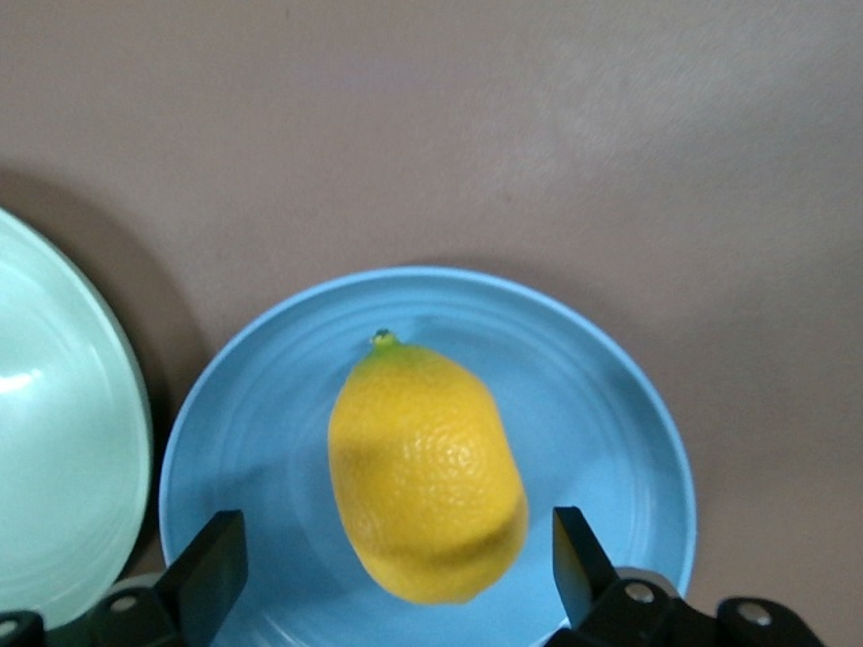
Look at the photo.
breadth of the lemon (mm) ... 57
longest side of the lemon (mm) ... 91
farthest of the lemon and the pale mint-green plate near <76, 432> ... pale mint-green plate
